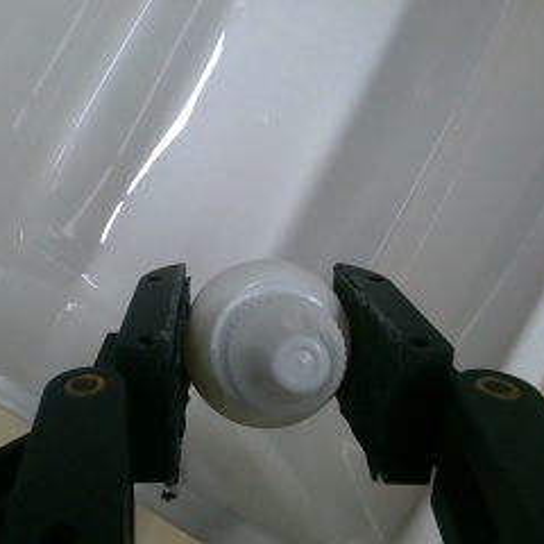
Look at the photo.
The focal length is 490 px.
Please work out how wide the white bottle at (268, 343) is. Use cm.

Maybe 2.8 cm.

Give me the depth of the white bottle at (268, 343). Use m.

Approximately 0.083 m.

